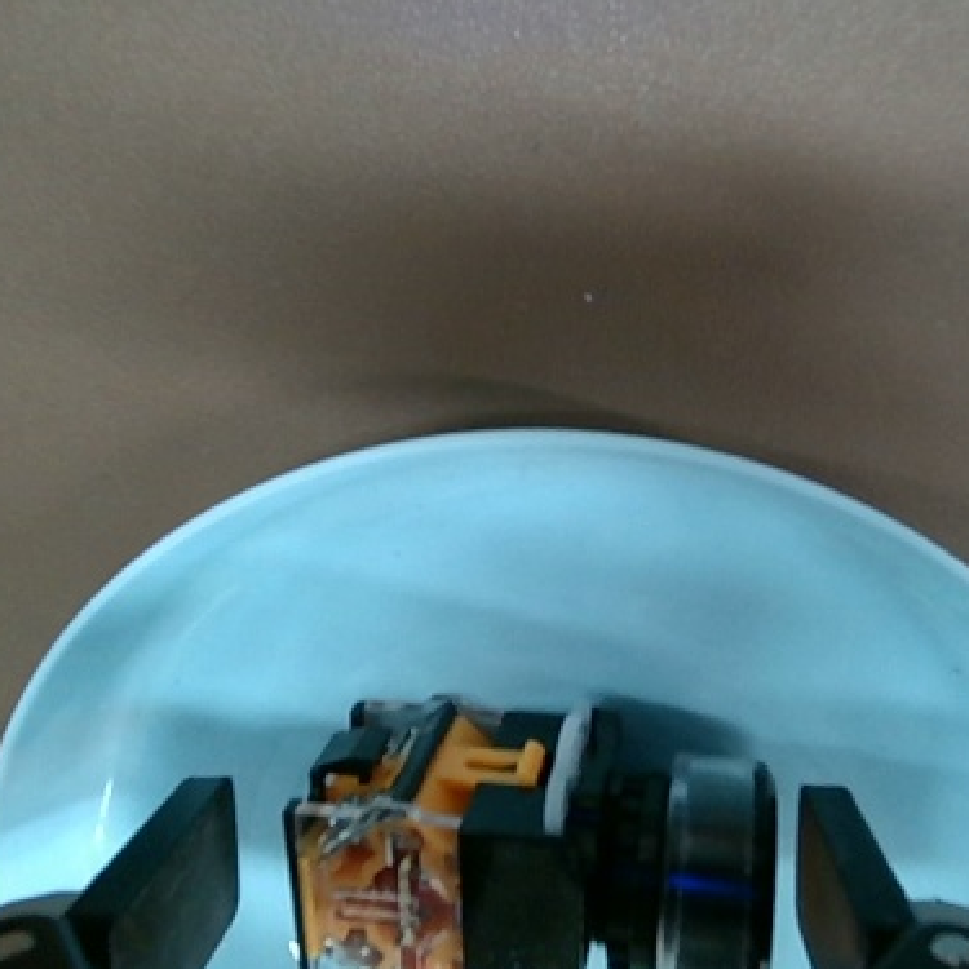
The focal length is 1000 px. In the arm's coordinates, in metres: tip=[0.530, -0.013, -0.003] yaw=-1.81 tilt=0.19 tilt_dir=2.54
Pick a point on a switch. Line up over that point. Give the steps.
Switch: pixel (523, 854)
Where the gripper would land: (527, 812)
Gap right in the picture ≈ 0.004 m
Gap up in the picture ≈ 0.014 m (measured in the arm's xy plane; from this camera angle, the point appears below the landing spot)
Picture right, in the arm's axes = (cos(yaw), sin(yaw)) = (cos(-1.81), sin(-1.81)) = (-0.237, -0.972)
Picture up, in the arm's axes = (-sin(yaw), cos(yaw)) = (0.972, -0.237)
Move = gap right × picture right + gap up × picture up = 0.004 × (-0.237, -0.972) + 0.014 × (0.972, -0.237) = (0.013, -0.007) m
Goal = tip + move = (0.530, -0.013) + (0.013, -0.007) = (0.543, -0.020) m
Distance to move = √(0.013² + (-0.007)²) = 0.015 m
Lined up to begin with (within 0.02 m)? 0.015 < 0.02, so yes
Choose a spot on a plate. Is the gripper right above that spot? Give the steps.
Plate: pixel (533, 574)
Where the gripper would land: (527, 812)
Gap right in the picture ≈ 0.004 m
Gap up in the picture ≈ 0.044 m
Picture right, in the arm's axes = (cos(yaw), sin(yaw)) = (cos(-1.81), sin(-1.81)) = (-0.237, -0.972)
Picture up, in the arm's axes = (-sin(yaw), cos(yaw)) = (0.972, -0.237)
Move = gap right × picture right + gap up × picture up = 0.004 × (-0.237, -0.972) + 0.044 × (0.972, -0.237) = (0.042, -0.014) m
Goal = tip + move = (0.530, -0.013) + (0.042, -0.014) = (0.572, -0.027) m
Distance to move = √(0.042² + (-0.014)²) = 0.044 m
Lined up (within 0.02 m)? 0.044 ≥ 0.02, so no
